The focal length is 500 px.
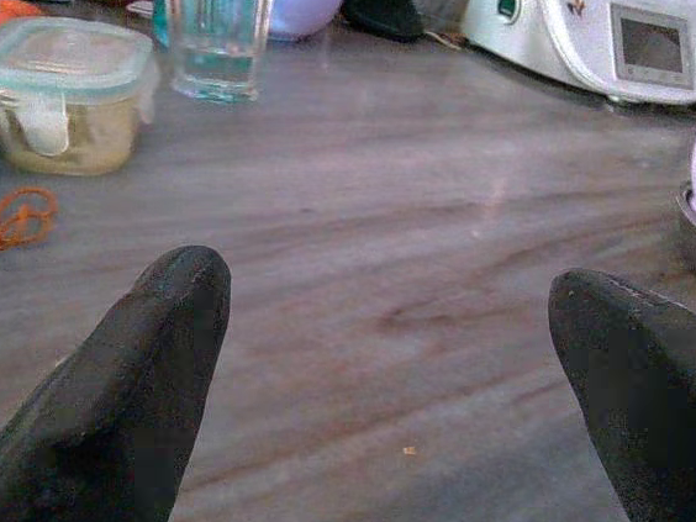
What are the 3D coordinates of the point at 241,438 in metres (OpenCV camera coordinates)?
(-0.028, 0.047, 0.133)

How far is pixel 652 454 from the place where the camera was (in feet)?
0.23

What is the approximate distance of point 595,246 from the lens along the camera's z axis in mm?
261

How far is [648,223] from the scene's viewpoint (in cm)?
29.8

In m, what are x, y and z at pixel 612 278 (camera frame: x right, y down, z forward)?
(0.049, 0.003, 0.090)

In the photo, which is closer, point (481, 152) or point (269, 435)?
point (269, 435)

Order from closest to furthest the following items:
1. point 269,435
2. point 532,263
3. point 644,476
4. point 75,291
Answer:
point 644,476
point 269,435
point 75,291
point 532,263

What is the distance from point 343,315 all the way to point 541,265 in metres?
0.11

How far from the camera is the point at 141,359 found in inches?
2.50

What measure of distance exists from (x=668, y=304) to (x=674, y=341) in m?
0.01

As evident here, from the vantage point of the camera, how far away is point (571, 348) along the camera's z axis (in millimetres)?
93

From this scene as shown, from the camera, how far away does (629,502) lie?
0.07 meters

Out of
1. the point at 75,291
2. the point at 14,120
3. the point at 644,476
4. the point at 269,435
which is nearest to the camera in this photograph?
the point at 644,476

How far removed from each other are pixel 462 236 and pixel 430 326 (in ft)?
0.24

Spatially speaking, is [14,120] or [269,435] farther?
[14,120]

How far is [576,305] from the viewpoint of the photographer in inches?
3.60

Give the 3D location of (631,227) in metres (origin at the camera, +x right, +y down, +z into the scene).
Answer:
(0.166, -0.020, 0.288)

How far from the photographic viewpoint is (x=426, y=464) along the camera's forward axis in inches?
5.41

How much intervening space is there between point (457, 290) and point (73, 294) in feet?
0.46

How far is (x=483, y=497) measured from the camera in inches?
5.22

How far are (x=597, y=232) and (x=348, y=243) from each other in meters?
0.15

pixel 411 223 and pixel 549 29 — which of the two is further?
pixel 549 29
